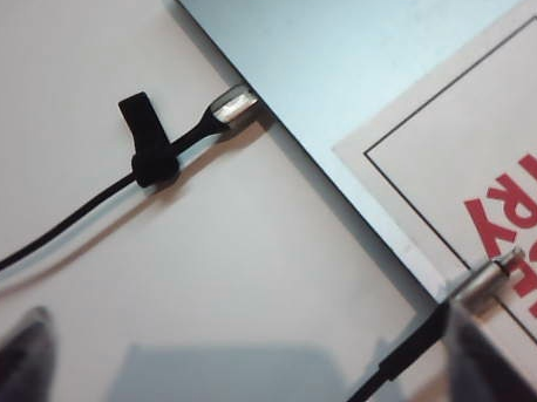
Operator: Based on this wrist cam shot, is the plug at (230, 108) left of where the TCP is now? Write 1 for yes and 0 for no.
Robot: 1
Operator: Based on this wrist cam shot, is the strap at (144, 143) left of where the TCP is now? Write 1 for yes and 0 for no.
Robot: 1
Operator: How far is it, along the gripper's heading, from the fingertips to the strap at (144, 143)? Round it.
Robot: Something like 0.12 m.
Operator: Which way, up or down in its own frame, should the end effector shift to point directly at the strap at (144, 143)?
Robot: It's down.
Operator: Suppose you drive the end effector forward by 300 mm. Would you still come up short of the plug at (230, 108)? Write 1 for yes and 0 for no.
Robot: 0
